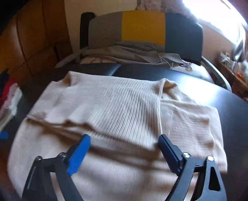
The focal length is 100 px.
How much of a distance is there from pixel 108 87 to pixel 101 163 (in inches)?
5.63

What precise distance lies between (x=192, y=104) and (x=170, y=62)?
0.470m

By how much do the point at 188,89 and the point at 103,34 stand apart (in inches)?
33.67

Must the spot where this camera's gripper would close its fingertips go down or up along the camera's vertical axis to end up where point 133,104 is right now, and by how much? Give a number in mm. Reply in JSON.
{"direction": "up", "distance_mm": 42}

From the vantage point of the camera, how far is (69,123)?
13.8cm

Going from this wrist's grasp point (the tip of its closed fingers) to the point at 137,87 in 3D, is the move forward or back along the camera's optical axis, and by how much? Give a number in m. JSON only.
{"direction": "forward", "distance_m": 0.058}

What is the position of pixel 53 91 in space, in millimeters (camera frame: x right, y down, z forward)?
(-203, -47, 219)

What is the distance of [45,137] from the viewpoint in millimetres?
133

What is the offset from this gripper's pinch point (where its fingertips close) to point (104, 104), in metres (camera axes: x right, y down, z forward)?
(-0.032, -0.041, 0.030)

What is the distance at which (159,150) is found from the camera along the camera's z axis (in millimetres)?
107

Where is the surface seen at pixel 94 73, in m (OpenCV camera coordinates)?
(-0.103, -0.125, 0.318)

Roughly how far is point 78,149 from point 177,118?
5.73 inches

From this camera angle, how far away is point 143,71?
0.302m

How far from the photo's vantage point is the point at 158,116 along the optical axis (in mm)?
136

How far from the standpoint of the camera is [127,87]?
0.187 metres

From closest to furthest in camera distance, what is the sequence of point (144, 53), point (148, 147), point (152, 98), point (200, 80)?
point (148, 147), point (152, 98), point (200, 80), point (144, 53)

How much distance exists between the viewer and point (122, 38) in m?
0.672

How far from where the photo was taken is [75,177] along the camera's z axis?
0.315 ft

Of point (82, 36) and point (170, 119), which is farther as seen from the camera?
point (82, 36)

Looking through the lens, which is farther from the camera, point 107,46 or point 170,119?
point 107,46

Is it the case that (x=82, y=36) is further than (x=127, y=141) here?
Yes

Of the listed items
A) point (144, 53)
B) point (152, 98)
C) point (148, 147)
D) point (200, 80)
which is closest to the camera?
point (148, 147)

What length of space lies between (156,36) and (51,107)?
2.717 ft

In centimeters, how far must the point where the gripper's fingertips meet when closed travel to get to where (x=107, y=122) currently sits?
2.9

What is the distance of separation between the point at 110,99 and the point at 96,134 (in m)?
0.069

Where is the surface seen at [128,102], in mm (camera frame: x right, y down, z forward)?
(8, -9, 160)

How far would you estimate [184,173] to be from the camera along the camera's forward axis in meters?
0.048
